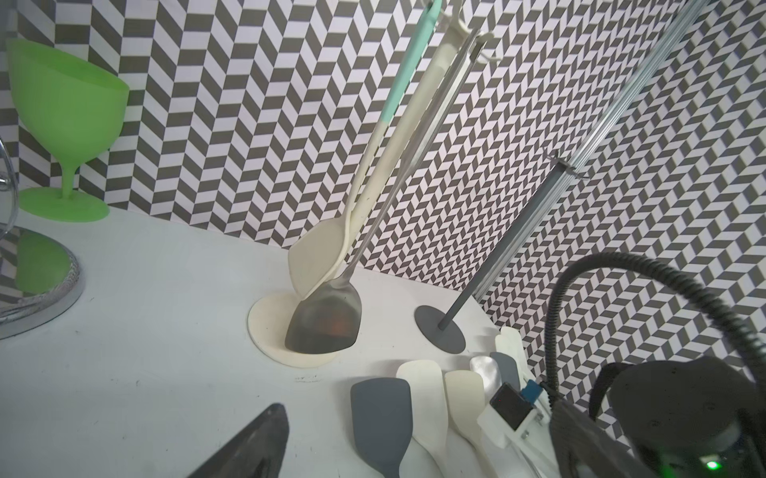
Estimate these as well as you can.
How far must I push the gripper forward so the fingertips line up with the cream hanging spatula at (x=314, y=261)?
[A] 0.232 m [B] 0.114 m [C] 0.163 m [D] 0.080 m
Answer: A
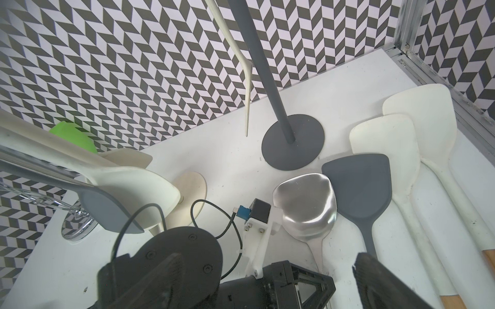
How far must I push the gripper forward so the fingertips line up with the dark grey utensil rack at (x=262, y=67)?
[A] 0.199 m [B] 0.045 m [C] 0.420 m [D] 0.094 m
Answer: A
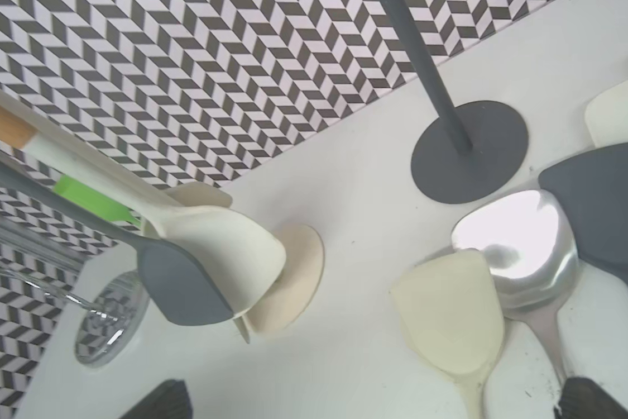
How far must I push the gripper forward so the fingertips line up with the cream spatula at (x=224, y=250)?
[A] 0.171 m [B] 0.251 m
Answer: B
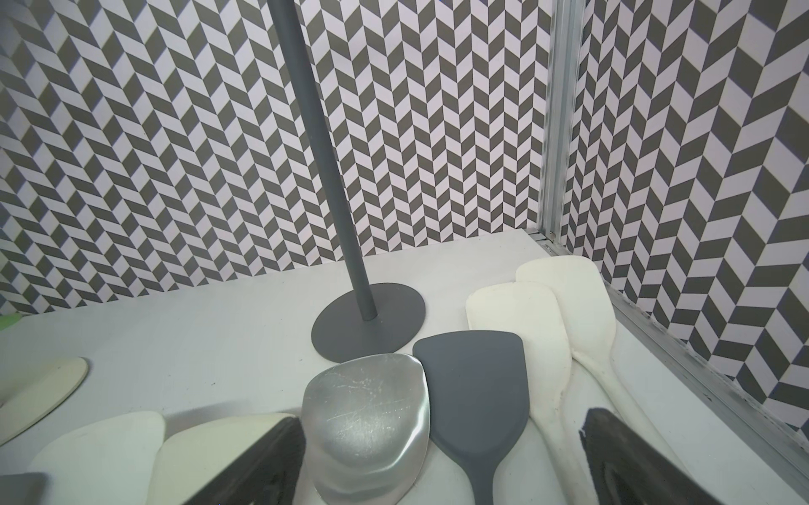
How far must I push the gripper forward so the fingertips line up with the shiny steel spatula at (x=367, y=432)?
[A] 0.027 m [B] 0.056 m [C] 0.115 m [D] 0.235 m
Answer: B
